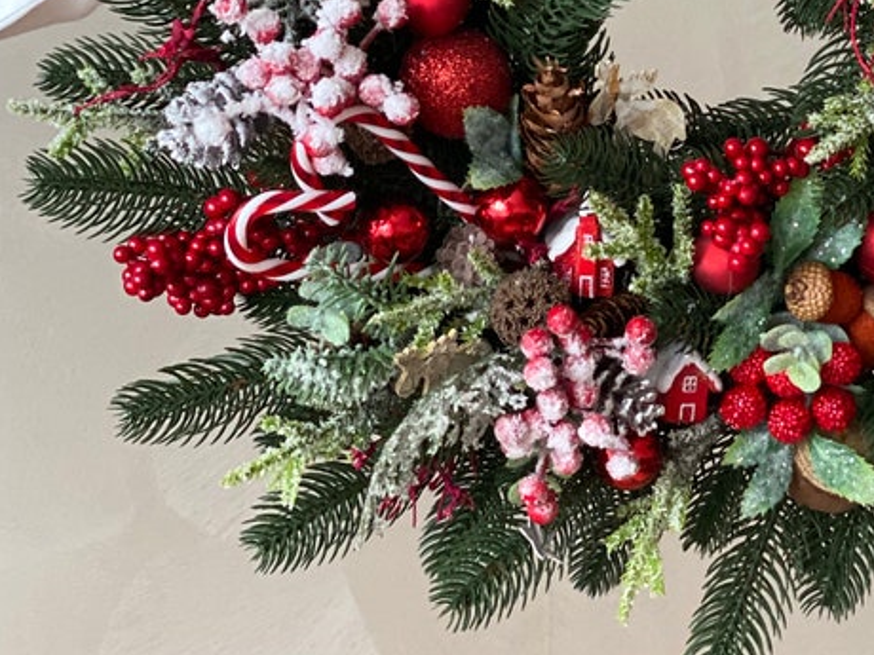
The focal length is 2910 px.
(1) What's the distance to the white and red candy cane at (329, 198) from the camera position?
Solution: In camera coordinates, the white and red candy cane at (329, 198) has a depth of 111.1 cm.
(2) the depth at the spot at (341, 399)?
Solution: The spot at (341, 399) appears at a camera distance of 110.2 cm.
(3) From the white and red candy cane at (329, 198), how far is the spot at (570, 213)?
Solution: The distance from the white and red candy cane at (329, 198) to the spot at (570, 213) is 9.4 cm.
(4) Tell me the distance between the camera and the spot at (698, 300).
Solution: The picture puts the spot at (698, 300) at a depth of 114.3 cm.
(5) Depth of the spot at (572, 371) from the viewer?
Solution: The range from the camera to the spot at (572, 371) is 110.4 cm.
